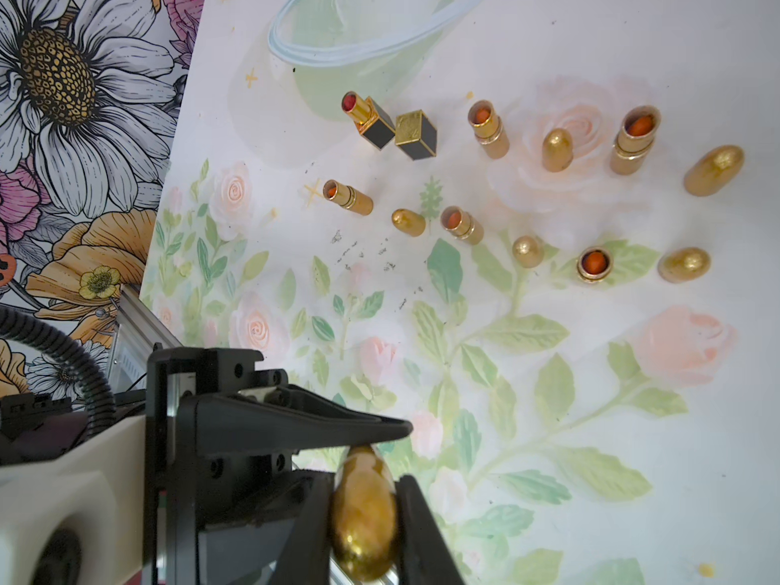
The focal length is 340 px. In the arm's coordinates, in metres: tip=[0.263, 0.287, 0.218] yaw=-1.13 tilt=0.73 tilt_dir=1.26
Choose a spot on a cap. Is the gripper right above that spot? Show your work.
Cap: at (362, 519)
Going straight down, the gripper lands at: (365, 490)
Gap right in the image: about 0.006 m
Gap up in the image: about 0.001 m
Image right, in the arm's axes = (cos(yaw), sin(yaw)) = (cos(-1.13), sin(-1.13)) = (0.427, -0.904)
Image up, in the arm's axes = (-sin(yaw), cos(yaw)) = (0.904, 0.427)
Move = gap right * image right + gap up * image up = 0.006 * (0.427, -0.904) + 0.001 * (0.904, 0.427) = (0.003, -0.005) m
Target = tip + move = (0.263, 0.287) + (0.003, -0.005) = (0.266, 0.282) m
Length of the move = sqrt(0.003^2 + (-0.005)^2) = 0.006 m
Lined up (within 0.02 m)? 0.006 < 0.02, so yes
